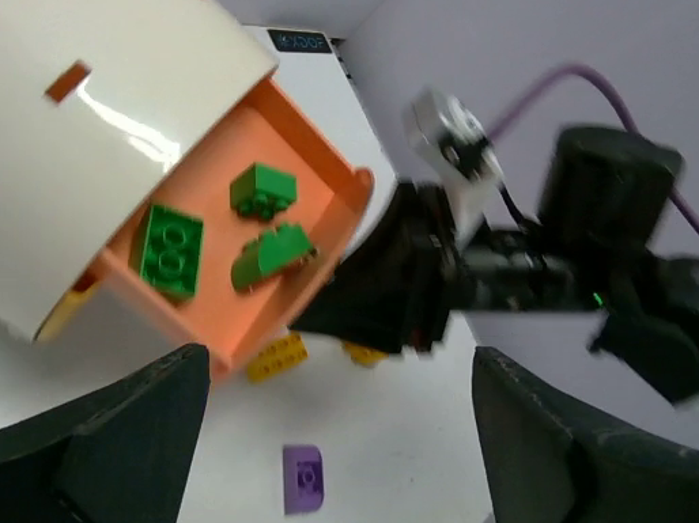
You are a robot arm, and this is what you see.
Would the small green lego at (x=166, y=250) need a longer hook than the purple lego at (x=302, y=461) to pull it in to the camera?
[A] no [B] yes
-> A
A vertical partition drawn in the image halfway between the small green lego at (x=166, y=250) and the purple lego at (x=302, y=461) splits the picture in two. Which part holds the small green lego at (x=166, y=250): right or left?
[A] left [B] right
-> A
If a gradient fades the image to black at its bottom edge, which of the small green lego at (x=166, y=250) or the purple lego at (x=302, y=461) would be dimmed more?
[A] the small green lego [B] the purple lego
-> B
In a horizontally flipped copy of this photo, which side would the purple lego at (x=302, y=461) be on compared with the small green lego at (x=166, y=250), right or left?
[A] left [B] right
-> A
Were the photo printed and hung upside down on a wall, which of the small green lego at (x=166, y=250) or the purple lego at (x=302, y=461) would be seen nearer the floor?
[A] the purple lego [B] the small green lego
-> B
